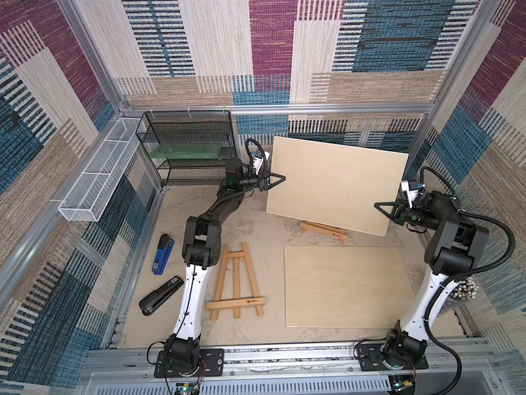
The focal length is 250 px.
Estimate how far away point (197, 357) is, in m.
0.686
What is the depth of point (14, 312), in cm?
55.5
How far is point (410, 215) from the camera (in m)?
0.823
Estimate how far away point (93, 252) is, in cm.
80.3
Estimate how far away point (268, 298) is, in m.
0.868
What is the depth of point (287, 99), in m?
0.955
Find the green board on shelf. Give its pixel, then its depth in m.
(165, 150), 1.007 m
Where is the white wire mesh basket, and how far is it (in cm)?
(89, 193), 73.2 cm
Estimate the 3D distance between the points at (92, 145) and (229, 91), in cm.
49.3
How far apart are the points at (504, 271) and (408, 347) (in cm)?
36.0
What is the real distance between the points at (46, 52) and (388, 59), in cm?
100.0
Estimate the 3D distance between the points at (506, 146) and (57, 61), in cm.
125.4
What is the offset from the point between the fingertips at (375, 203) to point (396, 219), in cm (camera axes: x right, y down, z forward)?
4.9, 5.3, -5.0
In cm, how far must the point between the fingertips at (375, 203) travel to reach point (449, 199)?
21.8
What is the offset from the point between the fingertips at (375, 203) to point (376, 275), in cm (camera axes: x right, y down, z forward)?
2.2, 26.8, 4.4
